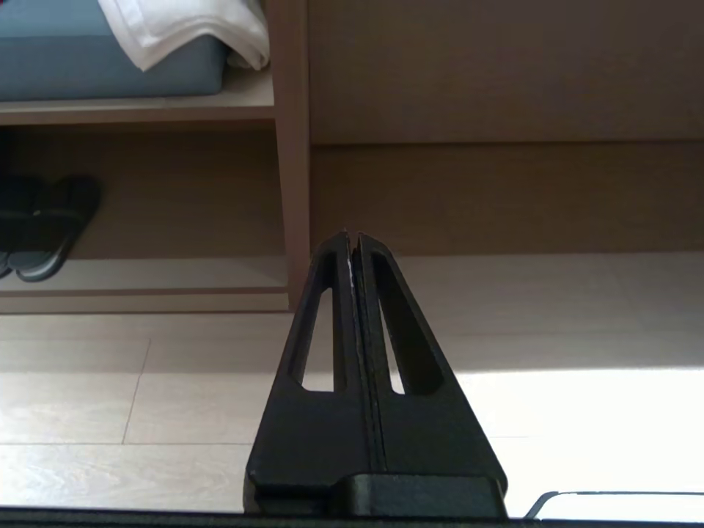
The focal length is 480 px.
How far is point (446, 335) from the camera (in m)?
0.87
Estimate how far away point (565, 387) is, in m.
0.80
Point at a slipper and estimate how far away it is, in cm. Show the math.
Position in the image: (68, 200)
Edge pixels: (32, 213), (76, 240)
Size in the image = sqrt((76 - 32)^2 + (240 - 213)^2) = 52 px
True size ≈ 10.5 cm
Depth = focal length * true size / size in the image = 480 * 10.5 / 52 = 96.9 cm
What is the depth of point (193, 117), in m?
0.60
